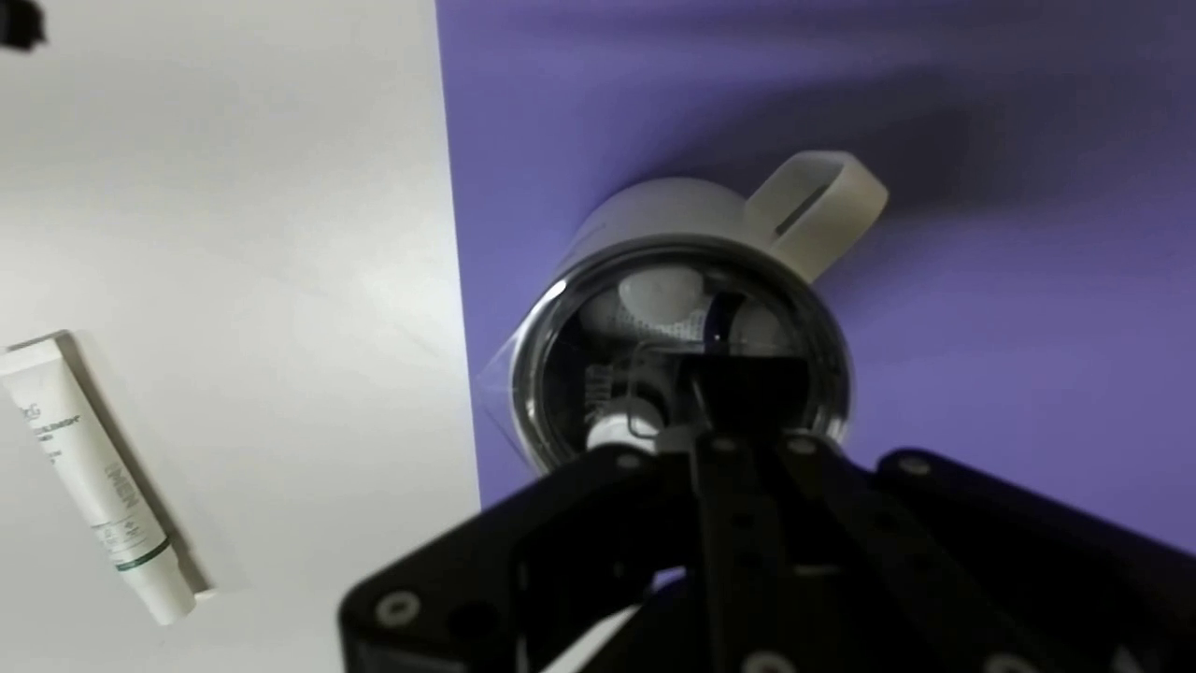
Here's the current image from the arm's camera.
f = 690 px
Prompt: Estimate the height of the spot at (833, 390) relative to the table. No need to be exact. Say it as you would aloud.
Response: Ninety-nine millimetres.

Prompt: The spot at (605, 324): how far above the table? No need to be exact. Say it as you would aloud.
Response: Eighty-nine millimetres.

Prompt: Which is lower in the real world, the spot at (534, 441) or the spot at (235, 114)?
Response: The spot at (235, 114).

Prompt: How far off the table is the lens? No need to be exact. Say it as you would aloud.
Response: Two hundred fifty-one millimetres.

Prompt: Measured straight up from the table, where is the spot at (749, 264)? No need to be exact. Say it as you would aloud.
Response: Ninety-seven millimetres.

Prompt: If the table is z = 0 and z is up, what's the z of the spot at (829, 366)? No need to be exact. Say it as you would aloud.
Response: Ninety-eight millimetres.

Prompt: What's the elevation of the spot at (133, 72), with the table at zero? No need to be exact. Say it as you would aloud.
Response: Zero millimetres.

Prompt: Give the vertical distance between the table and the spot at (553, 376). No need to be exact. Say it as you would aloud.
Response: Ninety-seven millimetres.

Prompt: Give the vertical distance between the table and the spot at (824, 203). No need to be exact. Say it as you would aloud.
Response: Eighty-one millimetres.

